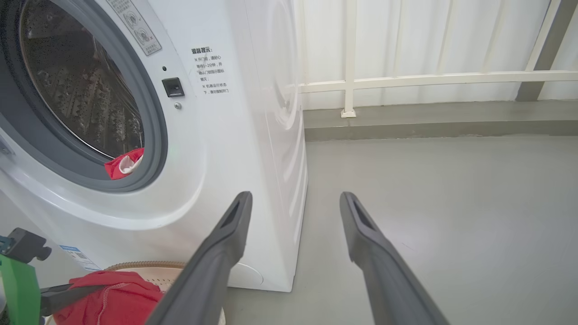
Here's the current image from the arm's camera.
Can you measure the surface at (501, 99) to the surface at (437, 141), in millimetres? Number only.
525

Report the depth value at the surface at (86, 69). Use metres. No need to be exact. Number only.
0.58

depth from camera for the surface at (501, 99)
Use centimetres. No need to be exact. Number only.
112

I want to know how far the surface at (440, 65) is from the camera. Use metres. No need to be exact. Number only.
1.01

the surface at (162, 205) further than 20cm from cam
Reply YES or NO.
YES.

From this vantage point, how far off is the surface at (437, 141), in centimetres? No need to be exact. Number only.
100

